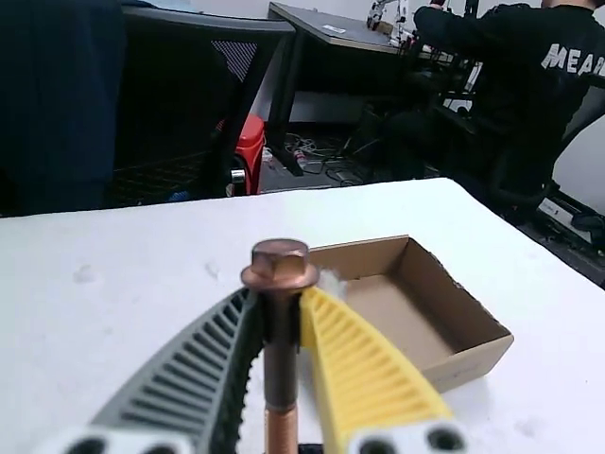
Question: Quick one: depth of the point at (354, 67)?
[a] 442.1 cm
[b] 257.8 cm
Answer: b

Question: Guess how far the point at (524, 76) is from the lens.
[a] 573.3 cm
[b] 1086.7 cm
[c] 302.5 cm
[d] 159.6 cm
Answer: d

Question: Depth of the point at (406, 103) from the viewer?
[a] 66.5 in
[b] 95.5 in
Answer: b

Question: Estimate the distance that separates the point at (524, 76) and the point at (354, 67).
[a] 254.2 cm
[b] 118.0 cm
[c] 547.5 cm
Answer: b

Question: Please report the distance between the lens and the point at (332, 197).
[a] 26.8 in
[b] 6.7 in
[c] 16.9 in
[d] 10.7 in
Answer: a

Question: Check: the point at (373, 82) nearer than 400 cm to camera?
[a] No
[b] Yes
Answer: b

